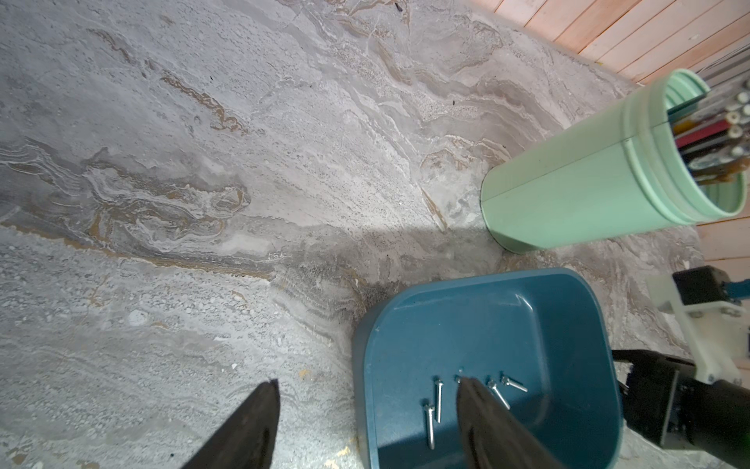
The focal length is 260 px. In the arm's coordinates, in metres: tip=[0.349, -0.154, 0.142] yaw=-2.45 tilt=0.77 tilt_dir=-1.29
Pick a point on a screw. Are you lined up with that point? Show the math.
Screw: pixel (438, 382)
Going straight down, the gripper lands at: (311, 340)
Offset right in the image ≈ 0.115 m
Offset up in the image ≈ -0.038 m
Image right, in the arm's axes = (cos(yaw), sin(yaw)) = (cos(-2.45), sin(-2.45)) = (-0.770, -0.638)
Image up, in the arm's axes = (-sin(yaw), cos(yaw)) = (0.638, -0.770)
Move = offset right · image right + offset up · image up = 0.115 · (-0.770, -0.638) + (-0.038) · (0.638, -0.770) = (-0.113, -0.044) m
New position = tip + move = (0.349, -0.154) + (-0.113, -0.044) = (0.236, -0.198) m
Length of the move = √((-0.113)² + (-0.044)²) = 0.121 m
Lined up (within 0.02 m)? 0.121 ≥ 0.02, so no
